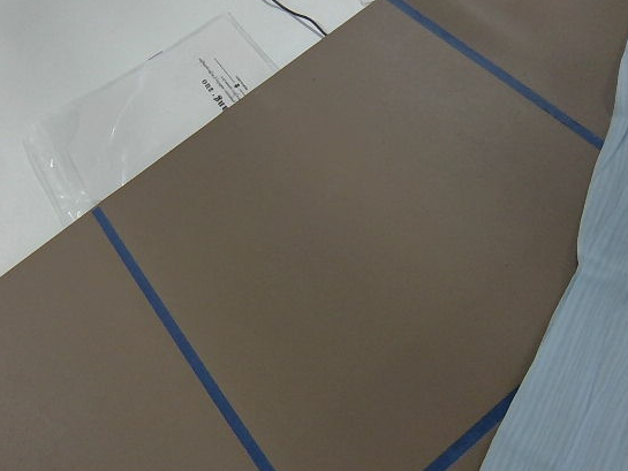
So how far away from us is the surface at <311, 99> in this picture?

56.9 cm

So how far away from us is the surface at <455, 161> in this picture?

50.6 cm

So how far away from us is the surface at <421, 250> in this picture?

47.4 cm

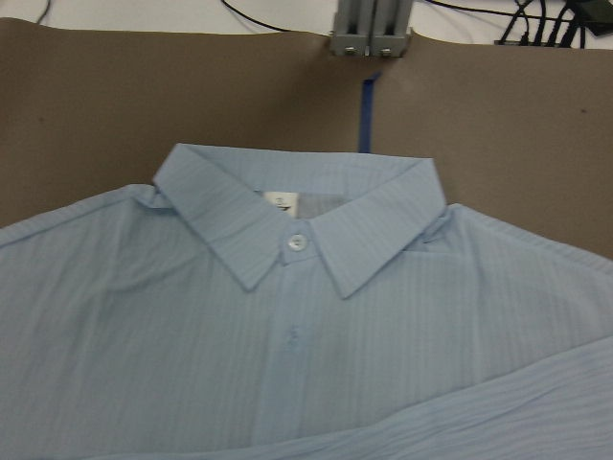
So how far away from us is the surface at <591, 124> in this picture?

37.2 cm

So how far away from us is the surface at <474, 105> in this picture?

38.3 cm

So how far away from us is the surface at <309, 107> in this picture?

38.3 cm

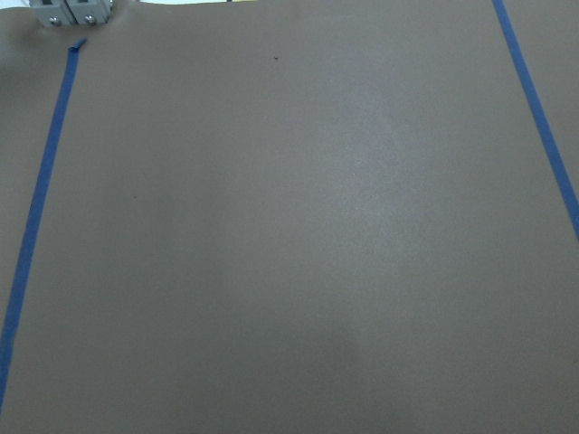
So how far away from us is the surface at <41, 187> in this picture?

32.5 cm

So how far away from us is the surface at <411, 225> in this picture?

30.4 cm

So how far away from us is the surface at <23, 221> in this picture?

31.2 cm

